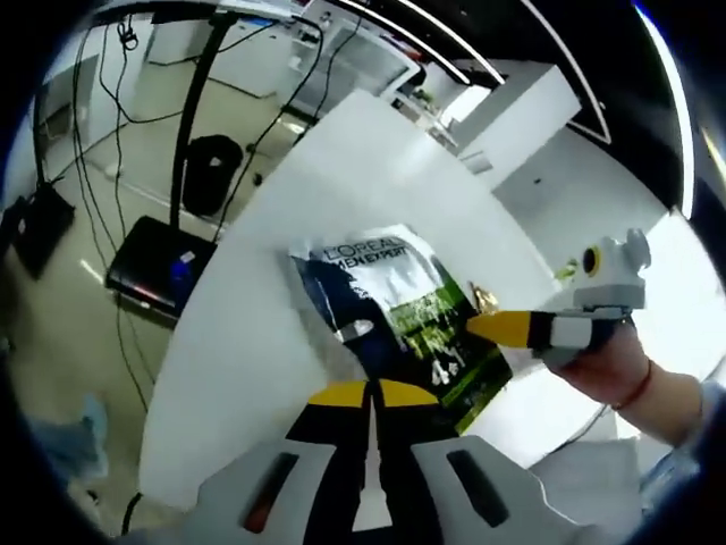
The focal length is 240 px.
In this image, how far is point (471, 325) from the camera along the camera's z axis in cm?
15.9

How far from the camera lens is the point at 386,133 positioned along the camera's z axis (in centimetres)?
47.0

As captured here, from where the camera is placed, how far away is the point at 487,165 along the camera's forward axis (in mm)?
1709

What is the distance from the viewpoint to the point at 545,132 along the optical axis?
2.05m

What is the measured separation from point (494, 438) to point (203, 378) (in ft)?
0.75

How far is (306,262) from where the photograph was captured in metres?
0.14

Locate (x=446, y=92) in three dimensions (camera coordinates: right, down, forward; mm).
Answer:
(1662, -3778, 3821)

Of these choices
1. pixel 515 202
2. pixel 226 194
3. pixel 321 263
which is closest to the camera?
pixel 321 263

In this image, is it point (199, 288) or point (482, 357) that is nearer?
point (199, 288)

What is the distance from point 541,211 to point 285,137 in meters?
3.19

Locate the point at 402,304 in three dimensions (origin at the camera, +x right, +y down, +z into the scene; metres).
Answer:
(0.022, 0.020, 0.150)

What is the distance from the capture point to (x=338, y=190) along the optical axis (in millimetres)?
219

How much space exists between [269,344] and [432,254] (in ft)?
0.45

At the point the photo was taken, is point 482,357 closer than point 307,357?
No

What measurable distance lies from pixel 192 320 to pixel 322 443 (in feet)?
0.27

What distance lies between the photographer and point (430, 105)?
3.94 metres

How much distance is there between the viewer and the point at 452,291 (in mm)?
174

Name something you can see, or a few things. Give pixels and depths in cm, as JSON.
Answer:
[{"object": "white worktop", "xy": [261, 341], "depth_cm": 10.8}, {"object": "green-and-navy sachet", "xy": [397, 318], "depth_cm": 14.4}]
